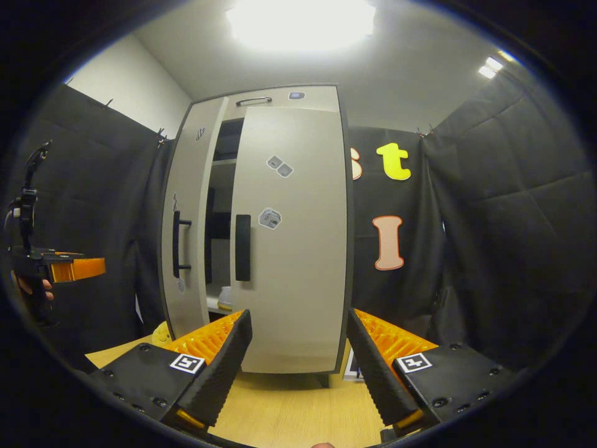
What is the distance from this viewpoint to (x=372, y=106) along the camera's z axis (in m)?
1.072

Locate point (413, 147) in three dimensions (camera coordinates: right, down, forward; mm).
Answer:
(725, -553, 1026)

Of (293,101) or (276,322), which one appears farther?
(293,101)

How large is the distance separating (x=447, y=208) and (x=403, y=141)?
55.0 cm

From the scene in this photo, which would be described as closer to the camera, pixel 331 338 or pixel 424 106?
pixel 331 338

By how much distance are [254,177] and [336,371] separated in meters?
0.556

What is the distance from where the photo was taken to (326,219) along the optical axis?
40.5 centimetres

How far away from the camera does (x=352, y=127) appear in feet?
3.505

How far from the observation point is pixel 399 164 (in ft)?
3.358

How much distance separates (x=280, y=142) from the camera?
0.404 metres

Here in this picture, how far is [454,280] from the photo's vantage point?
2.565 ft

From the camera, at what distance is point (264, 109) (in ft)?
1.328

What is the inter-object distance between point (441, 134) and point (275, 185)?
106.2 centimetres

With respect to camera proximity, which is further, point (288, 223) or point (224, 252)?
point (224, 252)

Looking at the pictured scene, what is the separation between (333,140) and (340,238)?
0.259m

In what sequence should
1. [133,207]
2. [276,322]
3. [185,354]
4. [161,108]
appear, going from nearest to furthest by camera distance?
[185,354]
[276,322]
[133,207]
[161,108]

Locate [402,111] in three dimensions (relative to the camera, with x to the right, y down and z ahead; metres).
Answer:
(0.726, -0.905, 1.043)

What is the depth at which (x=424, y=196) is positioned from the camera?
3.232ft

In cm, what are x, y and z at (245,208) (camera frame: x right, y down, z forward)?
(-10.4, -3.5, 37.9)

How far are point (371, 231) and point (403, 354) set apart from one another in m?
0.980

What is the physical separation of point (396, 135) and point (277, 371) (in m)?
1.418

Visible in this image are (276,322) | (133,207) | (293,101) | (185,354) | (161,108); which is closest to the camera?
(185,354)

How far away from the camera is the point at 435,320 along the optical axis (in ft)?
2.706
